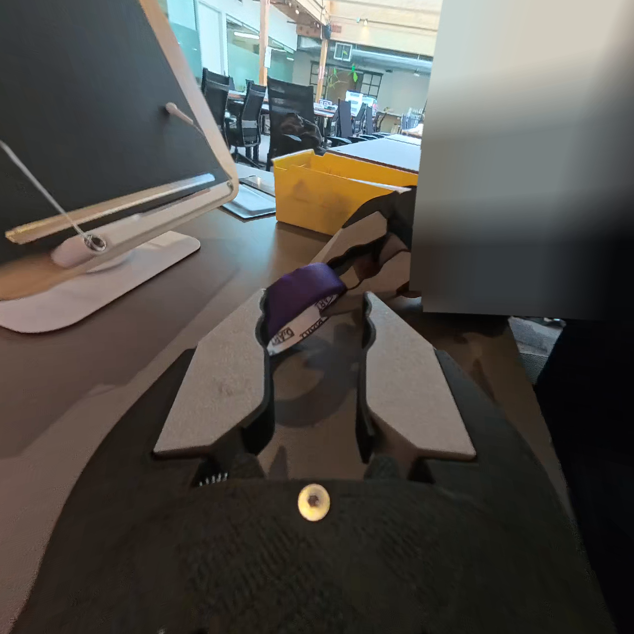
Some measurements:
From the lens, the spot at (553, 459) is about 209 millimeters away.
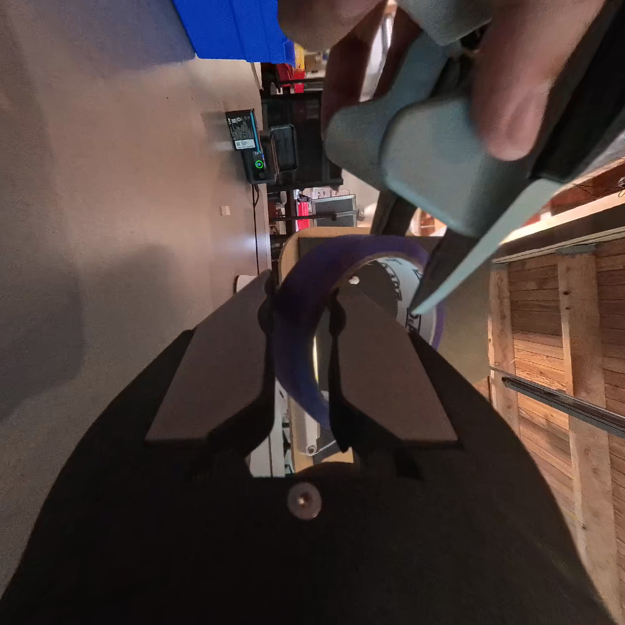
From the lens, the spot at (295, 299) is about 120 millimeters away.
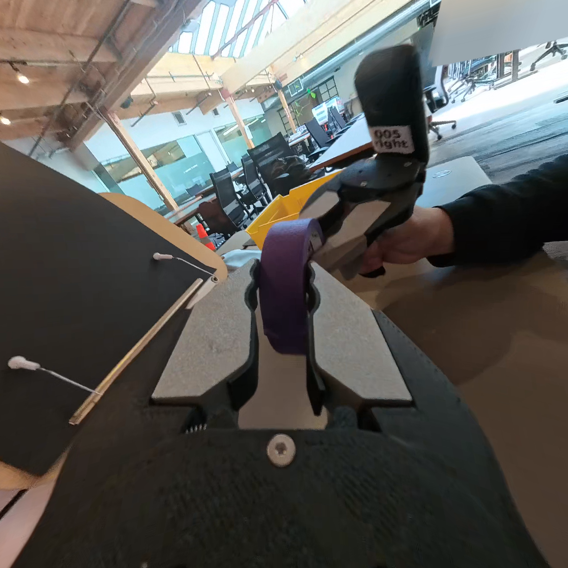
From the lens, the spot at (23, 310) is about 234 millimeters away.
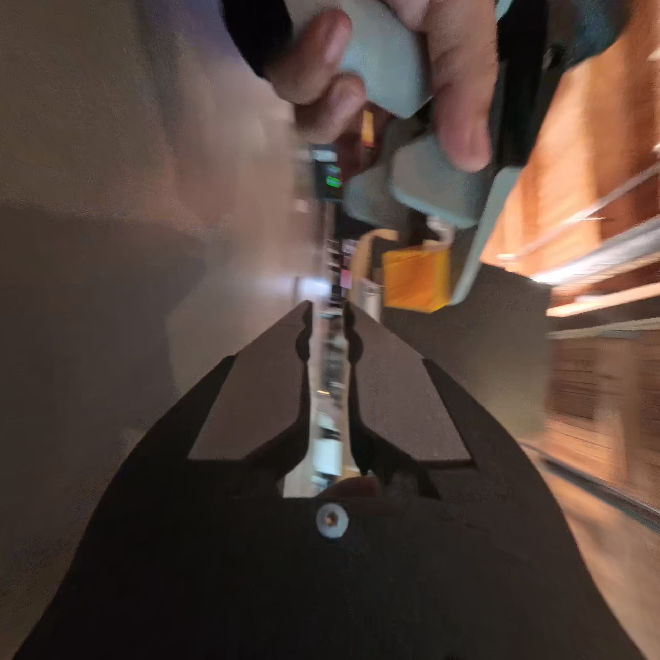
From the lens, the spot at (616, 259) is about 1997 millimeters away.
